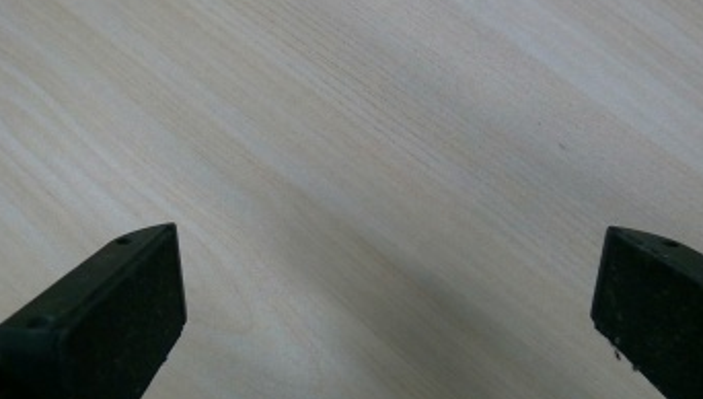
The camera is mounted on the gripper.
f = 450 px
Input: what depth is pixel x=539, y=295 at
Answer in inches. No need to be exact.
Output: 6
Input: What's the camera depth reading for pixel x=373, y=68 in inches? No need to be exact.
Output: 6
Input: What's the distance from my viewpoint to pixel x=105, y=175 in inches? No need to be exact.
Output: 6
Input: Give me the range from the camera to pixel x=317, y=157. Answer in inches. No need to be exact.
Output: 6
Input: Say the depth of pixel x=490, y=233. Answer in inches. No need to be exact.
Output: 6
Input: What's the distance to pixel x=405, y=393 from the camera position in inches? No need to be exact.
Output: 6
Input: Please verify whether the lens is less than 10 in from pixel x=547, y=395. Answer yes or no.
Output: yes
